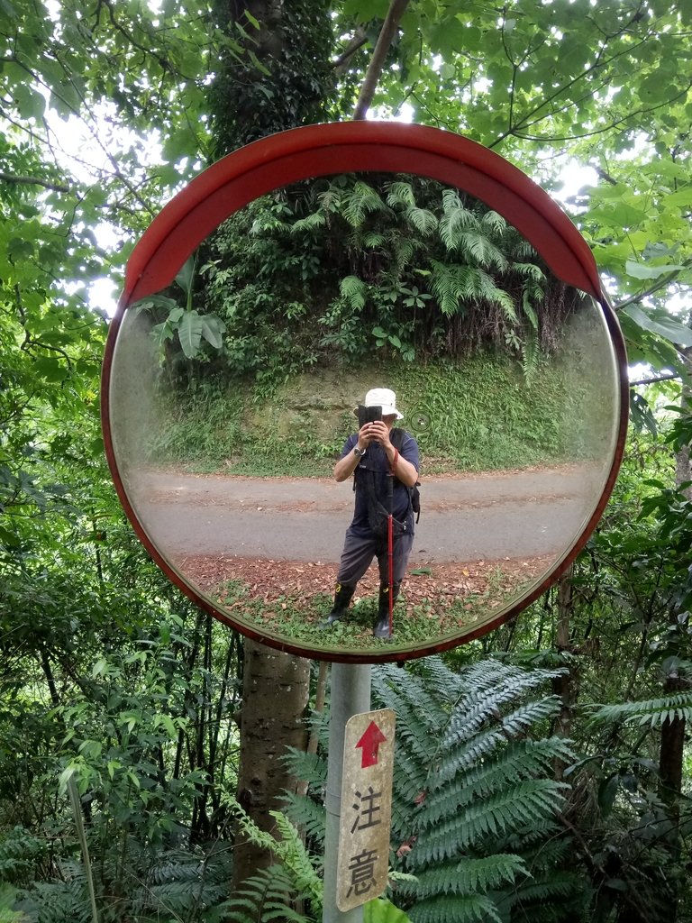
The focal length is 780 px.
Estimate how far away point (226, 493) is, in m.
1.228
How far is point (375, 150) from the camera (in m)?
1.189
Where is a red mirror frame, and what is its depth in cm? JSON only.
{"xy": [359, 158], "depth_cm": 119.1}
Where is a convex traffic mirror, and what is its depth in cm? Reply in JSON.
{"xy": [340, 330], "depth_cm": 121.3}
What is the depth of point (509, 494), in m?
1.224
